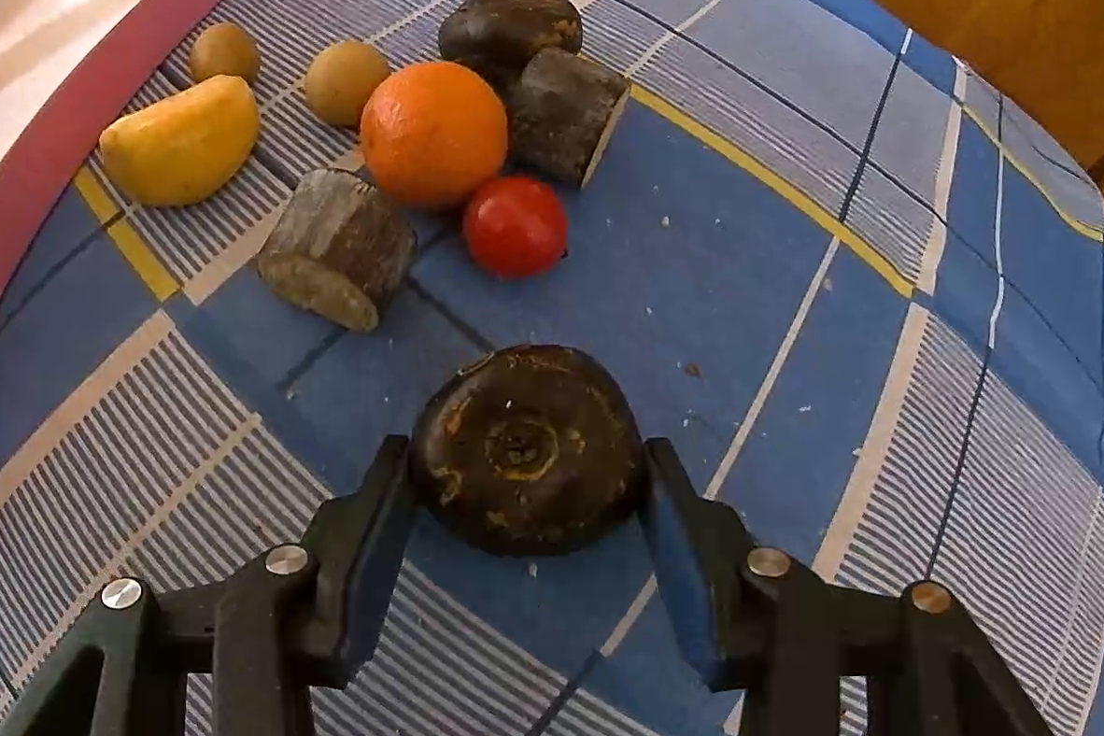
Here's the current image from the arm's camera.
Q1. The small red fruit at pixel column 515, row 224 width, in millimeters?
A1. 26 millimeters

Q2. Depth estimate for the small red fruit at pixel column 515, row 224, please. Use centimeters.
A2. 13.9 centimeters

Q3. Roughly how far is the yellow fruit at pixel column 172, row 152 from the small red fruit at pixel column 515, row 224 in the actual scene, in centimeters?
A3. 9.5 centimeters

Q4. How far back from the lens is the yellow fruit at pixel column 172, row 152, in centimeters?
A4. 12.9 centimeters

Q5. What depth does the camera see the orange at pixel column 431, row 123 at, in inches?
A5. 5.3 inches

